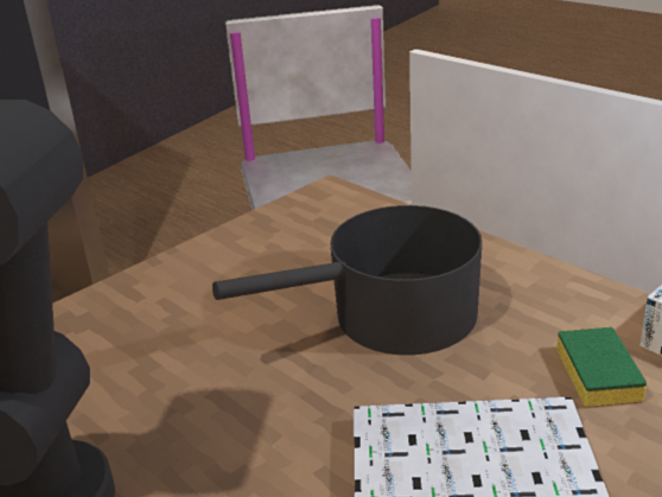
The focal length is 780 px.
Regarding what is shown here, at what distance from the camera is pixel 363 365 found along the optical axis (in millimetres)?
985

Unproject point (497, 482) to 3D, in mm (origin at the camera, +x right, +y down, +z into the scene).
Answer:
(167, 233, 780)

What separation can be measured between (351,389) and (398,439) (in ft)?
0.397

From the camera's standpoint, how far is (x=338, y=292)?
102.2 centimetres

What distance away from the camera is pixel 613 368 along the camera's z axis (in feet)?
2.962

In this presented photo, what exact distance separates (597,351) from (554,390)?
0.072 meters

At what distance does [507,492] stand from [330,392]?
0.258 meters

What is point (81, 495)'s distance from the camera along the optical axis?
0.787 m

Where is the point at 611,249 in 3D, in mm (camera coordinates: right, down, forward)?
(511, 2, 1396)

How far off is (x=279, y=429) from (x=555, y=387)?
33.1 cm

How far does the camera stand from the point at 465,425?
2.796 feet

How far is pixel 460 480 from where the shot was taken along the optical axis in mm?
785

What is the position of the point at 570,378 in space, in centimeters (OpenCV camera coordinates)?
(28.9, 15.8, 93.6)

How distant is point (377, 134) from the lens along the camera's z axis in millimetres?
2234

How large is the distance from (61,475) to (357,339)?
0.400 meters

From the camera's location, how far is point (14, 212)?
571 millimetres

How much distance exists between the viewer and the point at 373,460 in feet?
2.681
